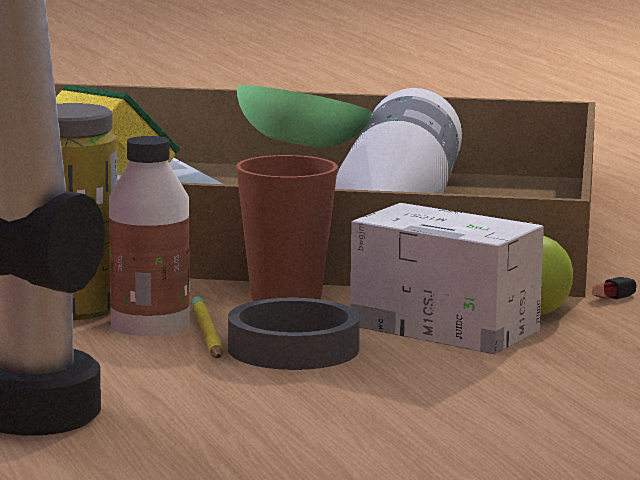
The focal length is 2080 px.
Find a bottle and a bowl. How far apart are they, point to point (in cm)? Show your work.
Bottle: at (149, 243), depth ≈ 145.4 cm
Bowl: at (301, 116), depth ≈ 178.1 cm
Difference in the image plane ≈ 15.0 cm
Depth difference = 178.1 - 145.4 = 32.7 cm
Straight-line distance = √(difference in the image plane² + depth difference²) = √(15.0² + 32.7²) = 36.0 cm
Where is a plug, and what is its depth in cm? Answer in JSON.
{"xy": [615, 288], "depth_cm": 156.8}
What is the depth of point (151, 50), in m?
2.651
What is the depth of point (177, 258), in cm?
146.7
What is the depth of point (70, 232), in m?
1.255
